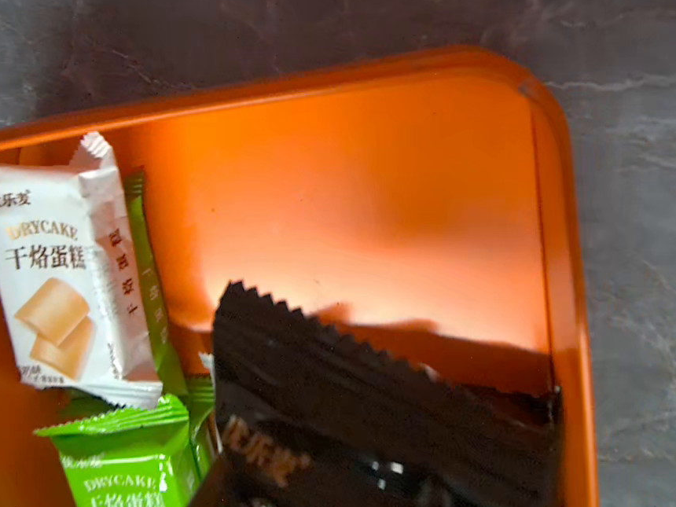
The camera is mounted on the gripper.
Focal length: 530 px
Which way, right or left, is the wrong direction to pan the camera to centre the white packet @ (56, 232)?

right

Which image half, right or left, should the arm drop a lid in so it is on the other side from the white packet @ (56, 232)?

right

